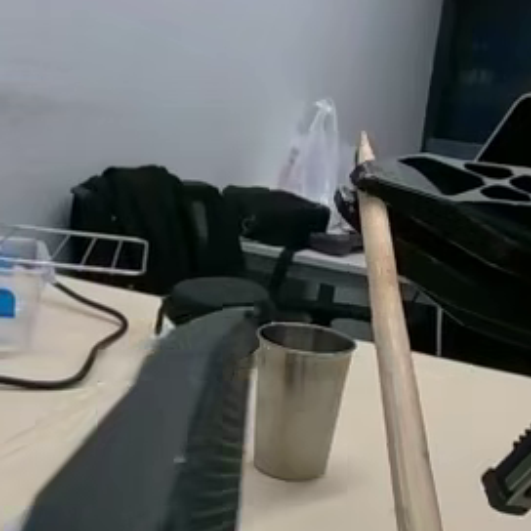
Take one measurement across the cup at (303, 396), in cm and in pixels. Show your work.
Real span ≈ 10.0 cm
Endpoints: (299, 480), (307, 324)
Apparent span = √((307 − 299)² + (480 − 324)²) = 156 px
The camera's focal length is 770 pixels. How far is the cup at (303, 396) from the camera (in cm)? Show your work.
Depth = focal length × real span / apparent span = 770 × 10.0 / 156 = 49.4 cm
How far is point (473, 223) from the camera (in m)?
0.17
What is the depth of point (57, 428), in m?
0.50
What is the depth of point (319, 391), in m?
0.47
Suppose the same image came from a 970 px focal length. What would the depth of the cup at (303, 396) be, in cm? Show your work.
Depth = focal length × real span / apparent span = 970 × 10.0 / 156 = 62.2 cm
